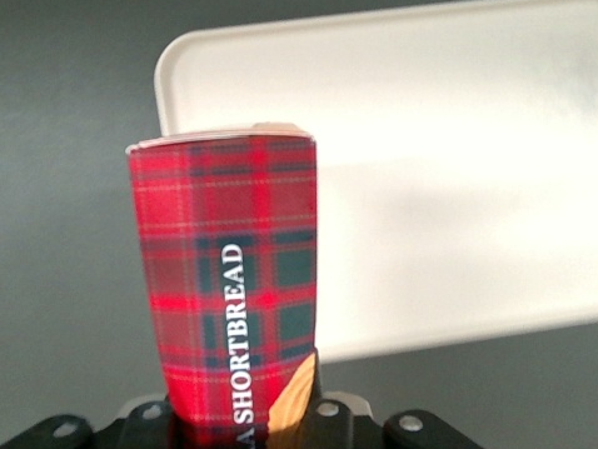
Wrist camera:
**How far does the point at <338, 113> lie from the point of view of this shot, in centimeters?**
That's 37.1 cm.

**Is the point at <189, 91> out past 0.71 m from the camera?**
no

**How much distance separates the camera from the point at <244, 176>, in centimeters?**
Maybe 10.9 cm.

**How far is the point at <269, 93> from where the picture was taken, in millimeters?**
About 363 mm from the camera.

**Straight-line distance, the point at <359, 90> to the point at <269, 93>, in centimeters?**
Estimated: 6.9 cm.

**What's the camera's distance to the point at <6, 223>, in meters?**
Looks like 0.359 m.

